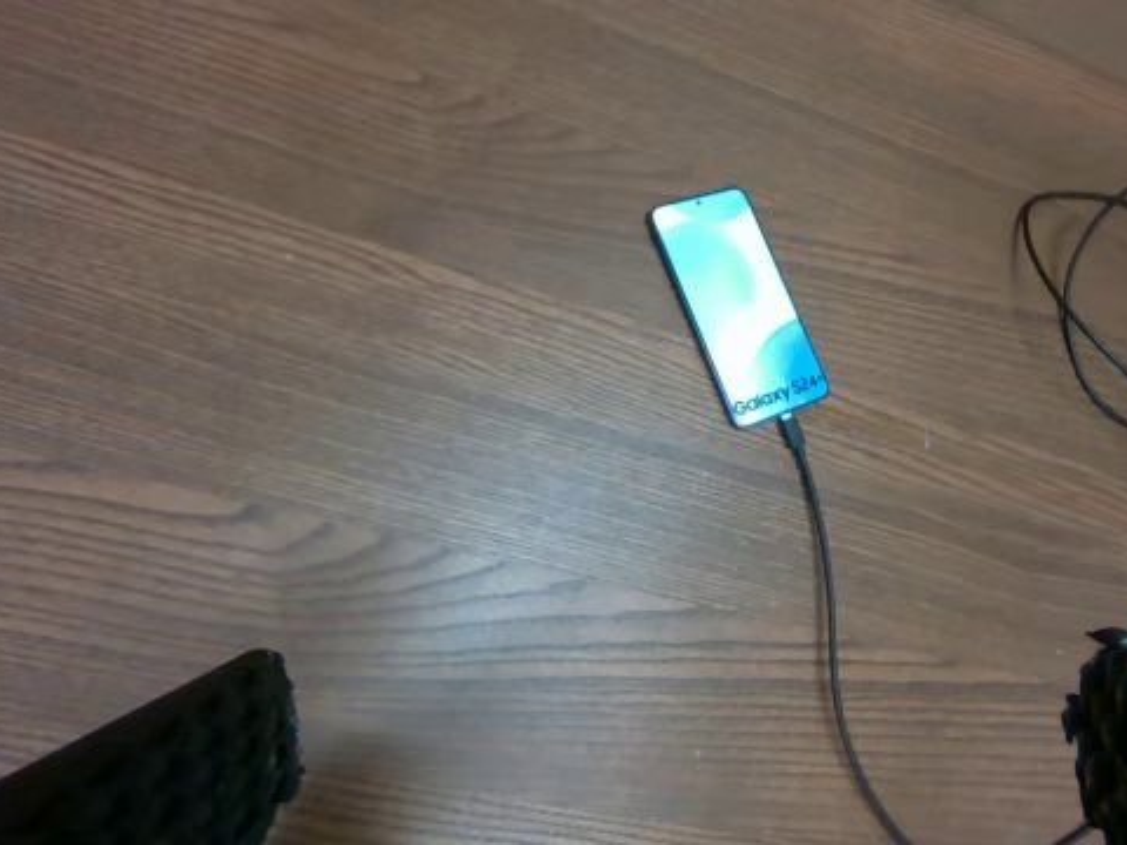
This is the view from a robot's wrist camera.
Work out how far the phone is from the camera's viewpoint. Report lengths in cm. Answer in JSON.

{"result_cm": 50.6}

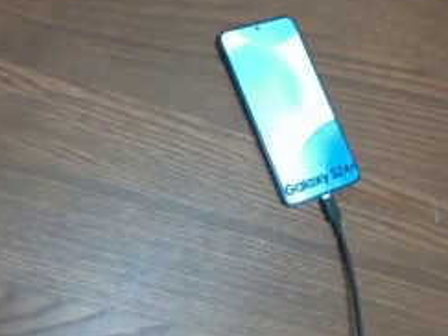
Work out how far the phone is from the camera's viewpoint. Report lengths in cm. Answer in JSON.

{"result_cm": 50.6}

